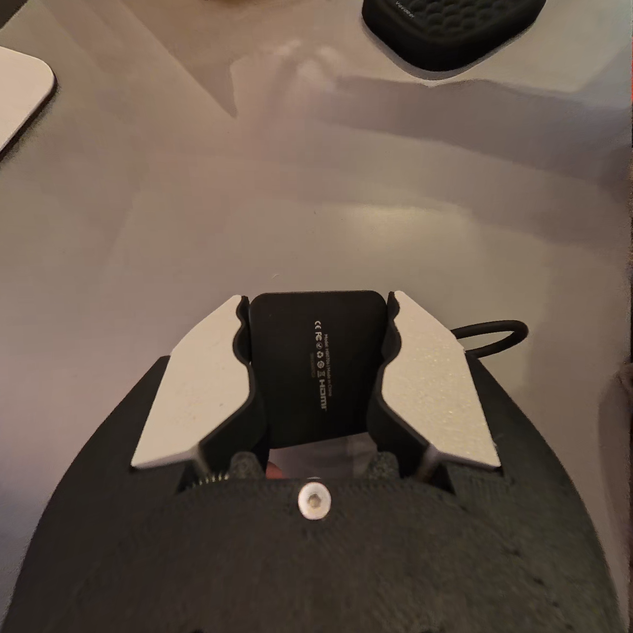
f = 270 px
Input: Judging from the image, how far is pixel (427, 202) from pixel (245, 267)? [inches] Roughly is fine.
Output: 6 inches
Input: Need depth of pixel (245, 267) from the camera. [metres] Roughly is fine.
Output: 0.20 metres
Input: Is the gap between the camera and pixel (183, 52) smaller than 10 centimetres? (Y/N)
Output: N
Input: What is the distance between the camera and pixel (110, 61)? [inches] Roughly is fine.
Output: 9 inches
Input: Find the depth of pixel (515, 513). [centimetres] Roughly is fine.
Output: 5 centimetres
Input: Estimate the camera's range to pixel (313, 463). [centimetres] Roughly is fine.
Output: 16 centimetres
